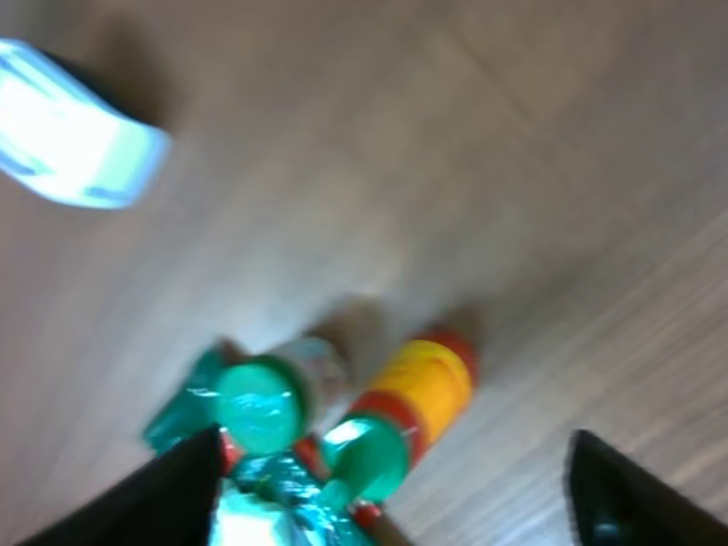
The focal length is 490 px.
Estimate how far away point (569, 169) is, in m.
0.320
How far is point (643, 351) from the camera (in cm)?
31.7
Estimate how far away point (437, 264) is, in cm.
35.7
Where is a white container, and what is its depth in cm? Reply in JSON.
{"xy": [15, 108], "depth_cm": 37.7}
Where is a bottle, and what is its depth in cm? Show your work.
Pixel: (414, 401)
Endpoints: (363, 396), (425, 450)
Apparent size = sqrt((425 - 363)^2 + (450 - 396)^2) = 82 px
True size ≈ 4.2 cm
Depth = focal length * true size / apparent size = 490 * 4.2 / 82 = 25.1 cm
